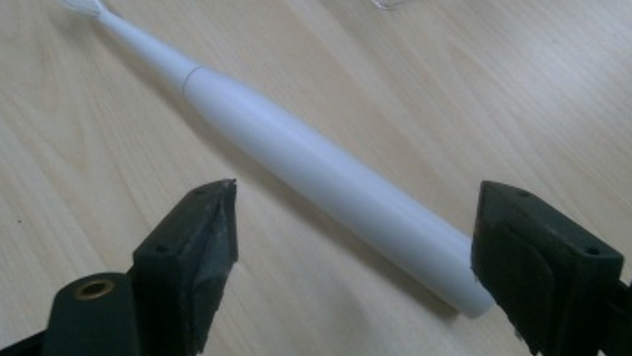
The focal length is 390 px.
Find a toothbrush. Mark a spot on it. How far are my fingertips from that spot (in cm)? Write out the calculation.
Where the fingertips would meet: pixel (350, 201), depth ≈ 11.2 cm
Toothbrush: pixel (427, 246), depth ≈ 14.5 cm
Ahead = object depth − fingertip depth = 14.5 − 11.2 = 3.3 cm
Right of the fingertips ≈ 3.1 cm
Down from the fingertips ≈ 1.9 cm
Total distance = √(ahead² + right² + down²) = √(3.3² + 3.1² + 1.9²) = 4.9 cm
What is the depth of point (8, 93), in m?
0.17
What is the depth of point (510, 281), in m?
0.08
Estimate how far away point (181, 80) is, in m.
0.17
